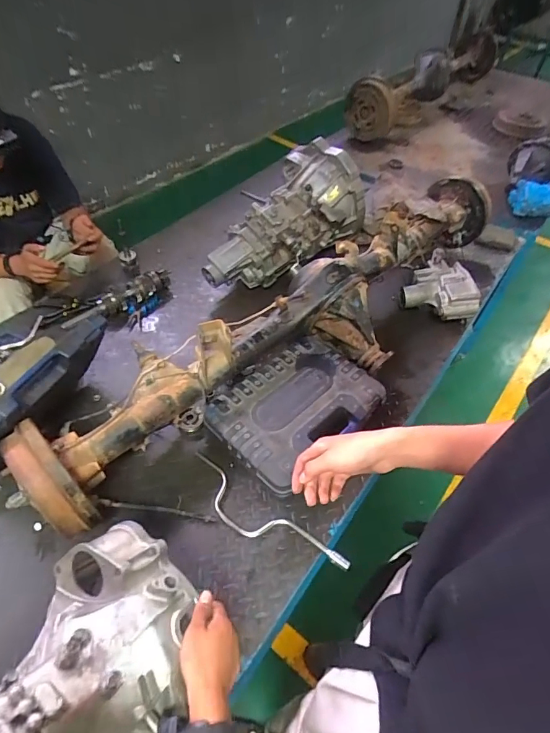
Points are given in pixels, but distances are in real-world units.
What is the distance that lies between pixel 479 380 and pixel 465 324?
1.108 meters

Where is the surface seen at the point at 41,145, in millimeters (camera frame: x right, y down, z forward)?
(-807, -765, 1445)

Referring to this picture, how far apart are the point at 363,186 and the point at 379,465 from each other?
1055mm

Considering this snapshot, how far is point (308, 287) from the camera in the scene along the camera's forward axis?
3.372ft

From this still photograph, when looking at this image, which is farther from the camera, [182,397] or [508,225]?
[508,225]

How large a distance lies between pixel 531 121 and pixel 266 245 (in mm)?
1959

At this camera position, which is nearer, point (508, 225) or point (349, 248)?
point (349, 248)

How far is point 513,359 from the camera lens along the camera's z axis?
87.19 inches

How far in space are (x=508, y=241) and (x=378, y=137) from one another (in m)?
1.226

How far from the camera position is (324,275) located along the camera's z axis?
1044 millimetres

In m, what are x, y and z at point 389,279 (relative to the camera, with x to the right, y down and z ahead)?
(0.374, -0.285, 1.366)

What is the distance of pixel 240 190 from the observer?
5.880 feet

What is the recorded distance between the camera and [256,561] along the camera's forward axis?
0.823 m

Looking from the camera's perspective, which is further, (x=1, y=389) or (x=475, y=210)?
(x=475, y=210)

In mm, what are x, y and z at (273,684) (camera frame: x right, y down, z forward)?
(-5, 948, 1244)

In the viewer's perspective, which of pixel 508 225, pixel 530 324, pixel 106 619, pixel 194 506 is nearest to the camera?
pixel 106 619

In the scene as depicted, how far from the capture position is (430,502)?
76.7 cm

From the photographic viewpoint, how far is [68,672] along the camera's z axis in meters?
0.490

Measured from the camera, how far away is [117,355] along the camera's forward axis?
1181 millimetres

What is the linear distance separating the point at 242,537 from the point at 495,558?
62.1cm

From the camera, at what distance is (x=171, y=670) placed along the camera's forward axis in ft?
1.677

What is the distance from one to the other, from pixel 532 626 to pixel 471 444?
0.275 meters

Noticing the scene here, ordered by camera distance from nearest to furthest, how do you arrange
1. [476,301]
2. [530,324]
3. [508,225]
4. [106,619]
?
[106,619] < [476,301] < [508,225] < [530,324]
